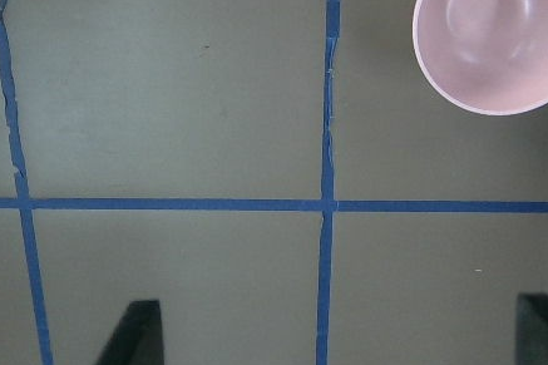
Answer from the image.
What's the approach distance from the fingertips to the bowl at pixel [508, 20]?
Approx. 263 mm.
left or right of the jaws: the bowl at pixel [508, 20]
I'm going with right.
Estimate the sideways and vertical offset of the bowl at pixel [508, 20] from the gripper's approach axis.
It's 139 mm right and 88 mm up.
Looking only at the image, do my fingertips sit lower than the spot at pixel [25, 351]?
No.
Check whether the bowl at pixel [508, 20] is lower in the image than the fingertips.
No.
